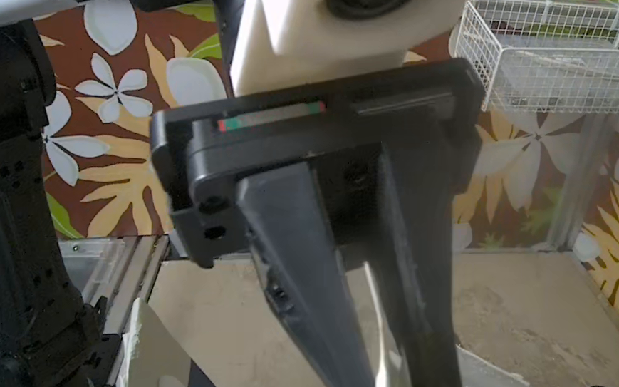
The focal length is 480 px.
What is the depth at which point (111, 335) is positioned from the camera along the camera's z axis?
2.269ft

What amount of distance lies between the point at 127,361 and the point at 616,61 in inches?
25.17

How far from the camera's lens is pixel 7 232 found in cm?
44.2

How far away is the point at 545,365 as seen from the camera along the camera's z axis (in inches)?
25.17

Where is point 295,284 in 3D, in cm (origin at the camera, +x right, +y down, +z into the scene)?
(-0.2, 2.1, 12.2)

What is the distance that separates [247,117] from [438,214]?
0.061 m

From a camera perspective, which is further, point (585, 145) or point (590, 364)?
point (585, 145)

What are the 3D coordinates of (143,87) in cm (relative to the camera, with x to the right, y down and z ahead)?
(-23.0, -14.4, 72.1)

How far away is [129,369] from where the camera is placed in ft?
1.087

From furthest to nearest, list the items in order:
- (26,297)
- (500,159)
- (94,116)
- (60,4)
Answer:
(500,159), (94,116), (26,297), (60,4)

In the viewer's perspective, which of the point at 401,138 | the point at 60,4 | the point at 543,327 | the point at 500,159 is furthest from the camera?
the point at 500,159

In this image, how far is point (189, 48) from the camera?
69.1 centimetres

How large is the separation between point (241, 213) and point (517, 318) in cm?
68.8

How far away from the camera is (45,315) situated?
505 millimetres

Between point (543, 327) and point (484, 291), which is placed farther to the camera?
point (484, 291)

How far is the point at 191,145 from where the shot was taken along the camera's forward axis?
14.0 cm

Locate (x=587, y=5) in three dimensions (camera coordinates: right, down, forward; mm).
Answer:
(416, -262, 649)

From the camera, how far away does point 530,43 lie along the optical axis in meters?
0.643

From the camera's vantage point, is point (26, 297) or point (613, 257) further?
point (613, 257)

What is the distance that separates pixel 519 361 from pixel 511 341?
3.3cm

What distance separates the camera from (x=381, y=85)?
150 mm

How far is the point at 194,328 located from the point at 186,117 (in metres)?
0.606
